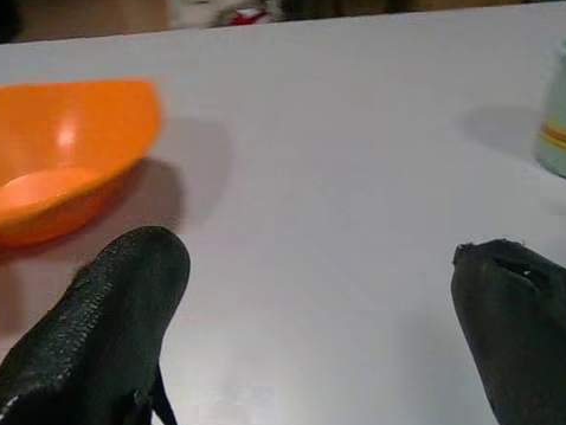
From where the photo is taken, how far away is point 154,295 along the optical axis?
0.085 m

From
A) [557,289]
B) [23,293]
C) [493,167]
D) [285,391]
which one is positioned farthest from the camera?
[493,167]

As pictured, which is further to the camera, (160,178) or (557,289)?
(160,178)

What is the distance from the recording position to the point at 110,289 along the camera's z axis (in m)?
0.072

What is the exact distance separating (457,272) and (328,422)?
13.9 centimetres

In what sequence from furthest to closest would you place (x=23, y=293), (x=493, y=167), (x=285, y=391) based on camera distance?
(x=493, y=167)
(x=23, y=293)
(x=285, y=391)

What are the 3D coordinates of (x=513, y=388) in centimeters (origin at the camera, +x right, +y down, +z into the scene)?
(3.7, 2.9, 7.8)

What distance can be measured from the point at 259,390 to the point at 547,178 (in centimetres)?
25.8

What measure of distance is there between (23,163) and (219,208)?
0.540 ft

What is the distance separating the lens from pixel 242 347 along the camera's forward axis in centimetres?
24.6

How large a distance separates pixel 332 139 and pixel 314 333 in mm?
200

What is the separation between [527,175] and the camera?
350 millimetres

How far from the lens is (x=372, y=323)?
0.829 feet

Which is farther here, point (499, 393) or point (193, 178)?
point (193, 178)

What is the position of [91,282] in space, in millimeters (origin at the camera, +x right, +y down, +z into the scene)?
(-29, 11, 73)

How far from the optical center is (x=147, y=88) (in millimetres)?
344

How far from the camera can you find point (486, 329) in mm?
87

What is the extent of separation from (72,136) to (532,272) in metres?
0.365

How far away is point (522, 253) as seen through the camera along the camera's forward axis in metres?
0.083

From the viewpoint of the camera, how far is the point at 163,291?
0.090 m

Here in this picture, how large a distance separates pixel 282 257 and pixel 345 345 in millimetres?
74

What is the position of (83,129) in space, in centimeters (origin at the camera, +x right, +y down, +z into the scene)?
(-15.3, -6.4, 36.9)

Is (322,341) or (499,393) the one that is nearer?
(499,393)
